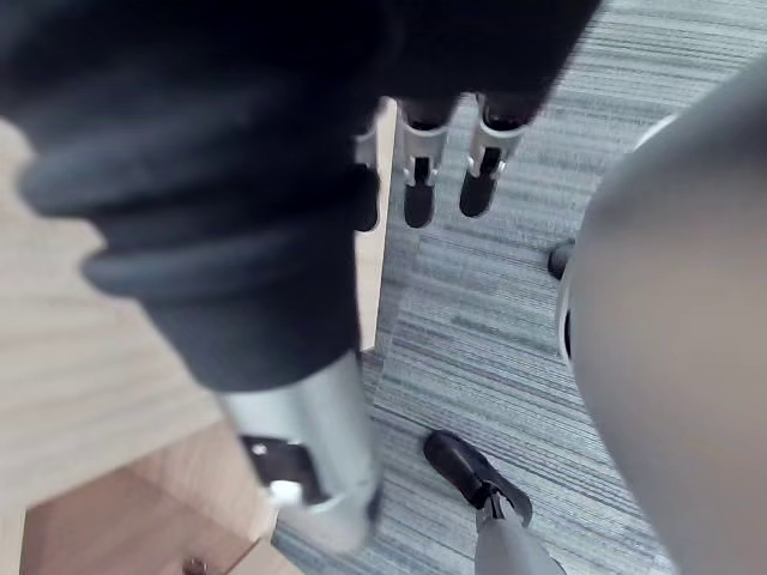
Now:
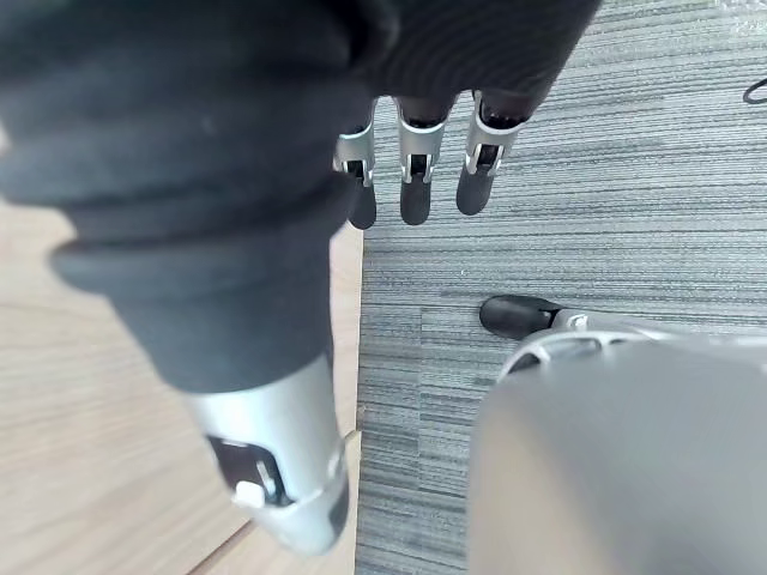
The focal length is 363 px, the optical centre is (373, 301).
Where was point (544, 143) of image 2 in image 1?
[594, 91]
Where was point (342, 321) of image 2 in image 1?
hidden
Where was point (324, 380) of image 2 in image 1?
on the gripper
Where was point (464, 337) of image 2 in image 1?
[455, 274]
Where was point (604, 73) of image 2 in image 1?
[676, 31]
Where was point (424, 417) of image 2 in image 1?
[396, 341]
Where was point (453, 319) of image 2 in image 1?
[449, 254]
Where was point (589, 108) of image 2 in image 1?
[650, 64]
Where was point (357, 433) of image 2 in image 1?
hidden
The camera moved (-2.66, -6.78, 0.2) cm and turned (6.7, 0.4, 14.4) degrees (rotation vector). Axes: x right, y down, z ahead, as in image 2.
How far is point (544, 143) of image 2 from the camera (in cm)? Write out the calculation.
Match in image 1: (594, 91)
Lens distortion: small
Corrected for the turn = (594, 91) rotated by (-6.7, -0.4, -14.4) degrees = (527, 101)
Disparity in y = 101 − 143 = -42 px
Pixels from centre = 101 − 301 = -200 px
Depth = (focal length × move down − pixels from centre × move ahead) / disparity = (363 × (-6.78) − (-200) × 0.2) / (-42) = (-2461.14 − (-40)) / (-42) = -2421.14 / (-42) = 57.6 cm
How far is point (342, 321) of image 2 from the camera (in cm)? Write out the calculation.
Match in image 1: hidden, so can't triangulate
Depth by eye ≈ 63.7 cm
